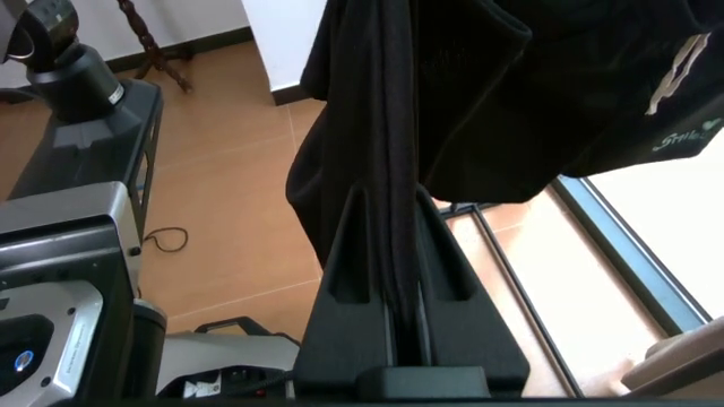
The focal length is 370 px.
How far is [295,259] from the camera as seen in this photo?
135.6 centimetres

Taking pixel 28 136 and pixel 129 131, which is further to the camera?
pixel 28 136

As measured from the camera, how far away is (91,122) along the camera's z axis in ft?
1.552

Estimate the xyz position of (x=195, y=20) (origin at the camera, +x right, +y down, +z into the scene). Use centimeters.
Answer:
(-104.8, -115.2, 229.1)

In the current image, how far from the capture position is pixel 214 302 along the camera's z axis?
128.4 cm

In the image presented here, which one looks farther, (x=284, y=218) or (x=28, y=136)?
(x=28, y=136)

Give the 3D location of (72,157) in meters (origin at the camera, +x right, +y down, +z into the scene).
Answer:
(-0.363, -0.056, 0.454)

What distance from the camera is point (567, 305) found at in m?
1.130

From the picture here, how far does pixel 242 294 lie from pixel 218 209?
0.440 m

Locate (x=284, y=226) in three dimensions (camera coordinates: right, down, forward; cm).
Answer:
(-30.2, 9.8, 145.9)

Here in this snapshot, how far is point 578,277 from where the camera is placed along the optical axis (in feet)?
3.889

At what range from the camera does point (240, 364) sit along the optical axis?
2.924 ft

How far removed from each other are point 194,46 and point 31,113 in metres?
1.065

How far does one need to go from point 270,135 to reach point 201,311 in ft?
3.018

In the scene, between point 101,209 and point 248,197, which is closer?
point 101,209

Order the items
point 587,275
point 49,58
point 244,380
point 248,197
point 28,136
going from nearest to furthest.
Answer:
point 49,58 < point 244,380 < point 587,275 < point 248,197 < point 28,136

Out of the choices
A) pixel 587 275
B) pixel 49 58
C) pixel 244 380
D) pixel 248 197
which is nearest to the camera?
pixel 49 58

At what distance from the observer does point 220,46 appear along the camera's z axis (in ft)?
8.010

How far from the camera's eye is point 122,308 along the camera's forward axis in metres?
0.375

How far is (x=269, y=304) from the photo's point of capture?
4.106 ft

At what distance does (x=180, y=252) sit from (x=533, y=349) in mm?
1298

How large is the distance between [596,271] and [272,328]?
1.084 meters

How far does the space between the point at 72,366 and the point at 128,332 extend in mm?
74
